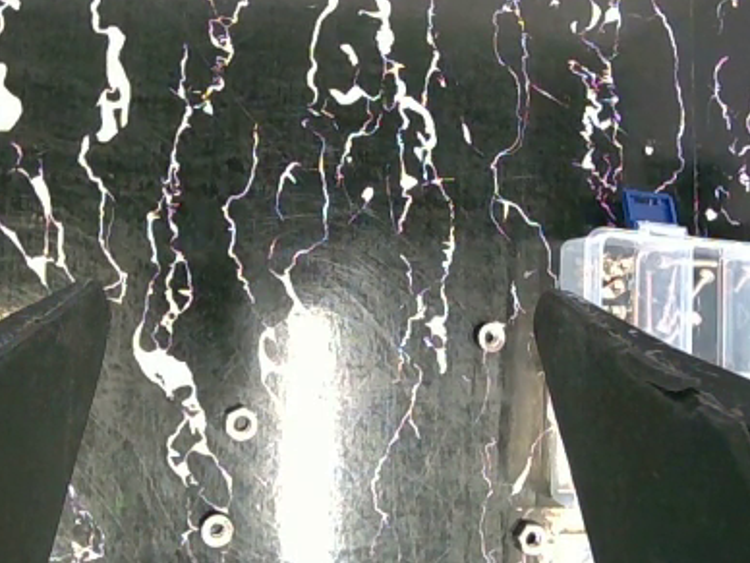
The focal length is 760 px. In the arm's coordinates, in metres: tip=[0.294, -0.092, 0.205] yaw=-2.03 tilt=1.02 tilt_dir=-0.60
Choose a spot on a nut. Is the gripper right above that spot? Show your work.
Nut: at (215, 531)
Spot straight below the gripper: (227, 311)
Error right in the image ≈ -0.002 m
Error up in the image ≈ -0.095 m
Image right, in the arm's axes = (cos(yaw), sin(yaw)) = (cos(-2.03), sin(-2.03)) = (-0.443, -0.896)
Image up, in the arm's axes = (-sin(yaw), cos(yaw)) = (0.896, -0.443)
Move = error right × image right + error up × image up = -0.002 × (-0.443, -0.896) + (-0.095) × (0.896, -0.443) = (-0.084, 0.044) m
Goal = tip + move = (0.294, -0.092) + (-0.084, 0.044) = (0.210, -0.048) m
Length of the move = √((-0.084)² + 0.044²) = 0.095 m
Lined up (within 0.02 m)? 0.095 ≥ 0.02, so no
